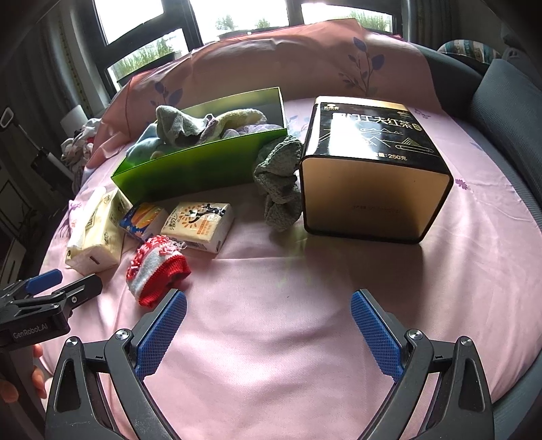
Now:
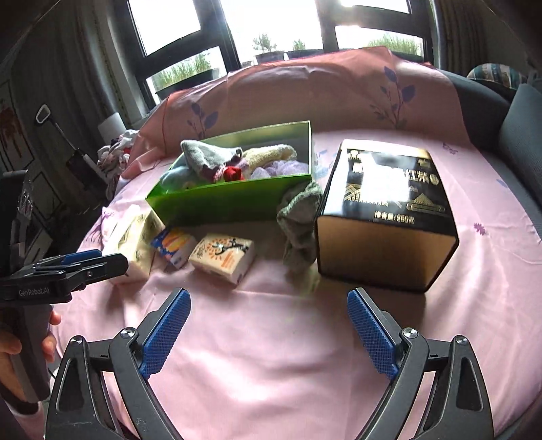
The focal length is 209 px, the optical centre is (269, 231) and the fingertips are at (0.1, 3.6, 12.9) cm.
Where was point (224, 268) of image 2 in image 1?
[200, 235]
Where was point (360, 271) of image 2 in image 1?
[350, 226]
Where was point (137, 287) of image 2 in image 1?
[109, 275]
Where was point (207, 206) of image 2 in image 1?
[177, 176]
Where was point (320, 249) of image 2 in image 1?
[306, 202]
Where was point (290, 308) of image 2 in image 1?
[280, 271]
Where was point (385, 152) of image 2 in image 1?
[363, 104]
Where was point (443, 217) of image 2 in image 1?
[433, 157]
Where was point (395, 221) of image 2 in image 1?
[387, 159]
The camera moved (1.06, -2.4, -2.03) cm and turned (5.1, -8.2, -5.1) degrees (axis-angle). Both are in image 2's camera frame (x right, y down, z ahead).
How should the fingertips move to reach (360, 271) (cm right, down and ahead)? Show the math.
Same point in image 1: (350, 226)
Lens distortion: too large to triangulate
Estimated depth ≈ 18.9 cm
Right of the camera ≈ 8.9 cm
Down from the camera ≈ 4.0 cm
Offset = (right, down, depth) - fingertips = (8.9, 4.0, 18.9) - (0.1, 3.6, 12.9) = (8.8, 0.4, 6.0) cm
Between the fingers? no
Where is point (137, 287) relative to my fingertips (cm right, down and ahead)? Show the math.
Same point in image 1: (109, 275)
Lens distortion: too large to triangulate
Estimated depth ≈ 26.1 cm
Right of the camera ≈ -19.9 cm
Down from the camera ≈ 8.5 cm
Offset = (right, down, depth) - fingertips = (-19.9, 8.5, 26.1) - (0.1, 3.6, 12.9) = (-20.0, 4.9, 13.2) cm
Between the fingers? no
